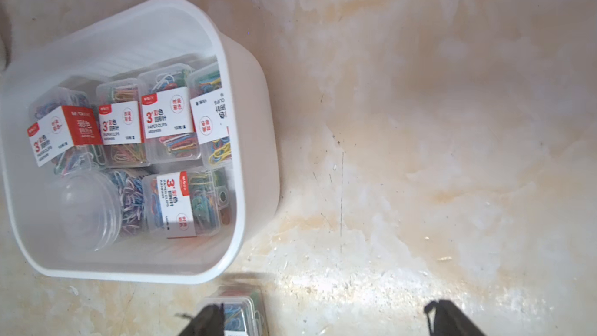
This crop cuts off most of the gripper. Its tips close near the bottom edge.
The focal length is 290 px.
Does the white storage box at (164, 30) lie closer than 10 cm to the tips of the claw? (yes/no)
No.
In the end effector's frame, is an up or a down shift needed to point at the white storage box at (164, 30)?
Up.
